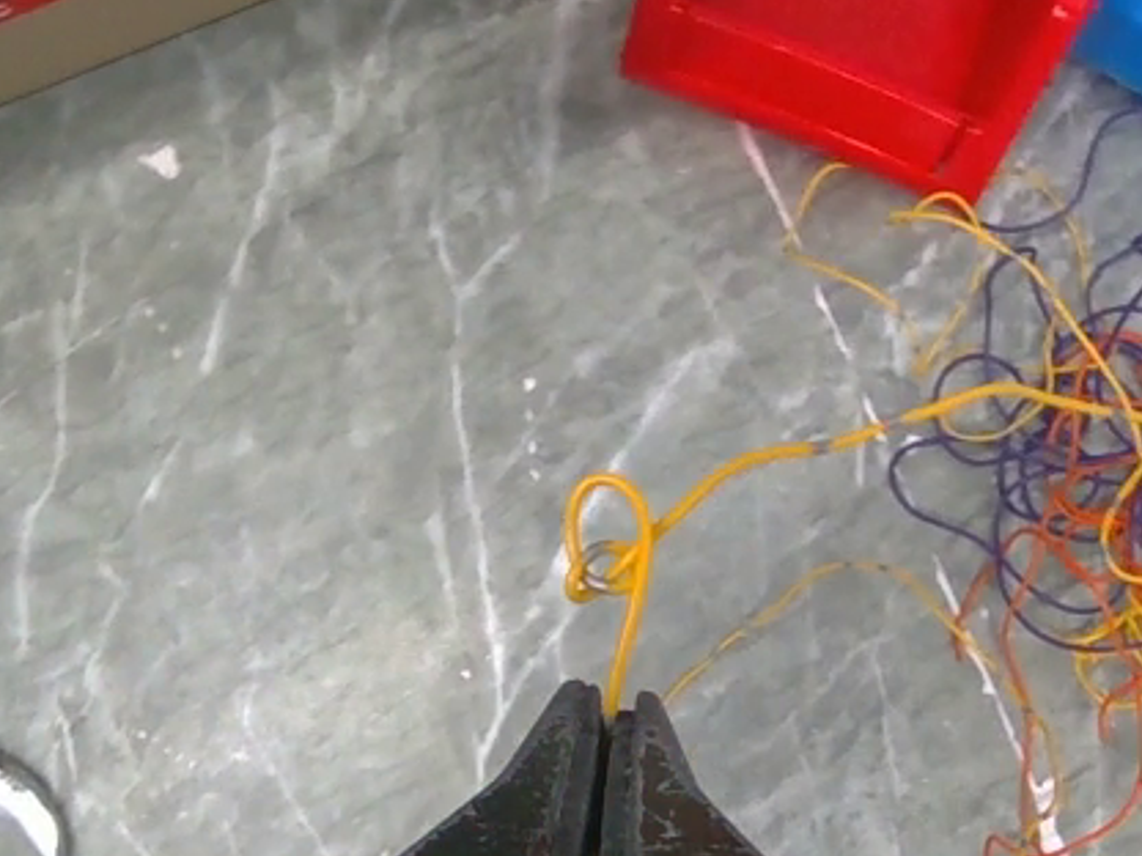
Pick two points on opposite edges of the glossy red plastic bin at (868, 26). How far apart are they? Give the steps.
Actual size ≈ 12.8 cm
Opposite edges: (624, 50), (1063, 50)
Apparent size = 1063 − 624 = 439 px
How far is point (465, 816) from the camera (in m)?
0.099
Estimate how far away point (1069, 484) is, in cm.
39.9
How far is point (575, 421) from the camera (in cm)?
38.6
